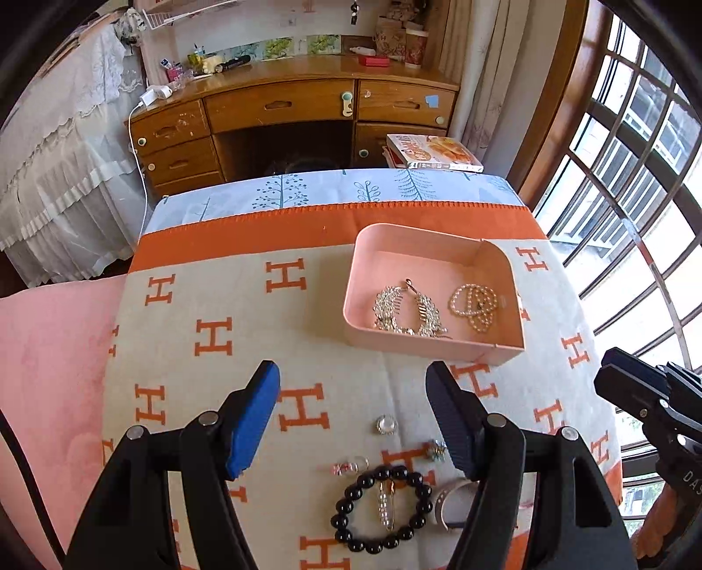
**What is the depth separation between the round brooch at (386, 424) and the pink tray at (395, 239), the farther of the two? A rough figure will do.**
0.08 metres.

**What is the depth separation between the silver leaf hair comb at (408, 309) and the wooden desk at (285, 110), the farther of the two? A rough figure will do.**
0.43 metres.

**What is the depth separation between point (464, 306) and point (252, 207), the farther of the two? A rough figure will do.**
0.08 metres.

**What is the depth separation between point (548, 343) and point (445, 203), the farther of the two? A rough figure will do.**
0.11 metres.

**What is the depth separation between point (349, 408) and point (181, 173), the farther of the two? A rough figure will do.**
0.59 metres.

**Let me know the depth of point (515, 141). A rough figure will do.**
0.65 metres.

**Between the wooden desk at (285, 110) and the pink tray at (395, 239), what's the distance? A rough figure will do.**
0.72 metres.

